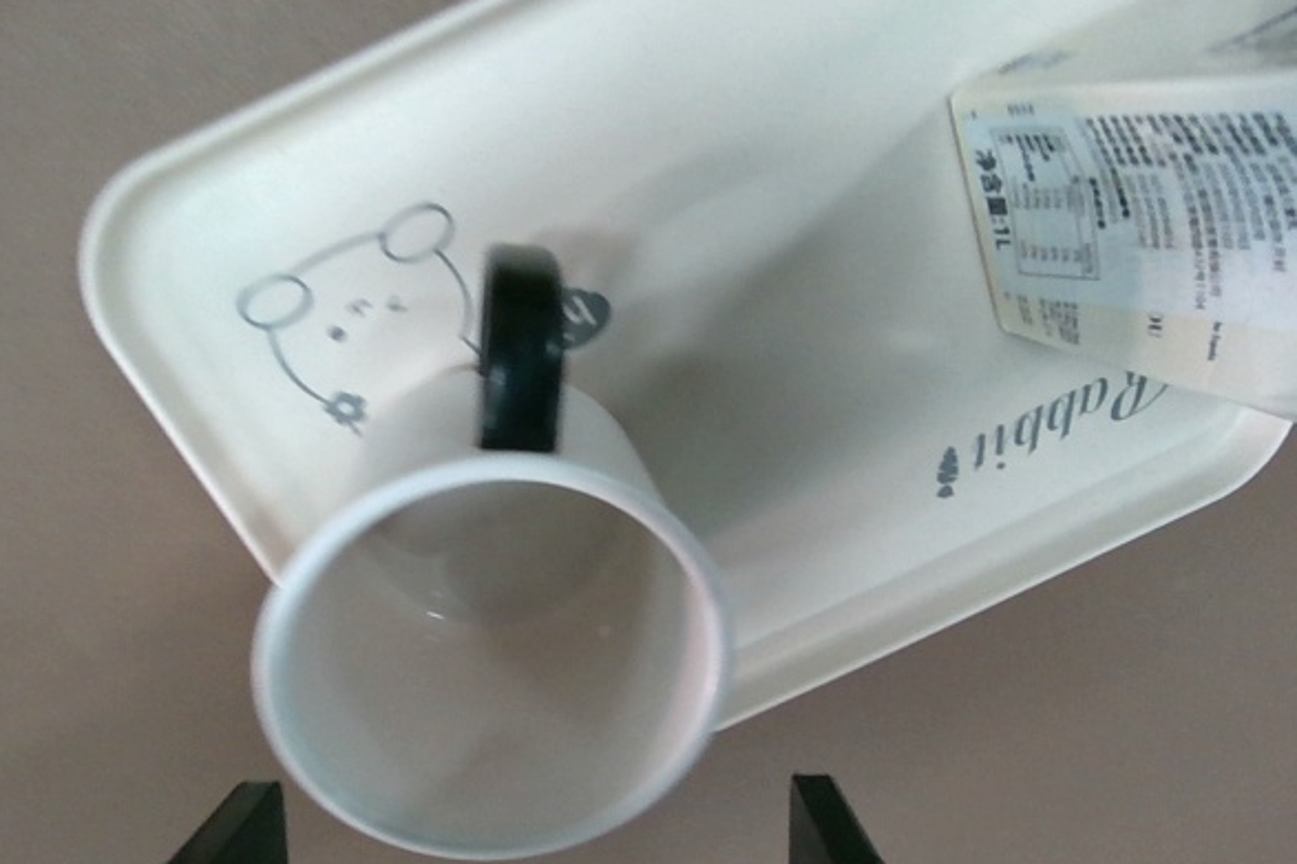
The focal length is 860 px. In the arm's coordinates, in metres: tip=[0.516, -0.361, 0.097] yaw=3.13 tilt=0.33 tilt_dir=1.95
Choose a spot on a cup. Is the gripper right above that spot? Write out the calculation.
Cup: at (493, 652)
Going straight down, the gripper lands at: (516, 556)
Offset right in the image ≈ -0.009 m
Offset up in the image ≈ -0.023 m
Image right, in the arm's axes = (cos(yaw), sin(yaw)) = (cos(3.13), sin(3.13)) = (-1.000, 0.012)
Image up, in the arm's axes = (-sin(yaw), cos(yaw)) = (-0.012, -1.000)
Move = offset right × image right + offset up × image up = -0.009 × (-1.000, 0.012) + (-0.023) × (-0.012, -1.000) = (0.009, 0.023) m
Target = tip + move = (0.516, -0.361) + (0.009, 0.023) = (0.525, -0.338) m
Distance to move = √(0.009² + 0.023²) = 0.025 m
Lined up (within 0.02 m)? 0.025 ≥ 0.02, so no
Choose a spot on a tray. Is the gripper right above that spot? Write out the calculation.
Tray: at (705, 116)
Going straight down, the gripper lands at: (516, 556)
Offset right in the image ≈ 0.057 m
Offset up in the image ≈ 0.121 m
Image right, in the arm's axes = (cos(yaw), sin(yaw)) = (cos(3.13), sin(3.13)) = (-1.000, 0.012)
Image up, in the arm's axes = (-sin(yaw), cos(yaw)) = (-0.012, -1.000)
Move = offset right × image right + offset up × image up = 0.057 × (-1.000, 0.012) + 0.121 × (-0.012, -1.000) = (-0.058, -0.120) m
Target = tip + move = (0.516, -0.361) + (-0.058, -0.120) = (0.458, -0.481) m
Distance to move = √((-0.058)² + (-0.120)²) = 0.133 m
Lined up (within 0.02 m)? 0.133 ≥ 0.02, so no
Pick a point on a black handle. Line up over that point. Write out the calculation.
Black handle: at (524, 319)
Going straight down, the gripper lands at: (516, 556)
Offset right in the image ≈ 0.004 m
Offset up in the image ≈ 0.085 m
Image right, in the arm's axes = (cos(yaw), sin(yaw)) = (cos(3.13), sin(3.13)) = (-1.000, 0.012)
Image up, in the arm's axes = (-sin(yaw), cos(yaw)) = (-0.012, -1.000)
Move = offset right × image right + offset up × image up = 0.004 × (-1.000, 0.012) + 0.085 × (-0.012, -1.000) = (-0.005, -0.085) m
Target = tip + move = (0.516, -0.361) + (-0.005, -0.085) = (0.511, -0.446) m
Distance to move = √((-0.005)² + (-0.085)²) = 0.085 m
Lined up before moving (within 0.02 m)? 0.085 ≥ 0.02, so no
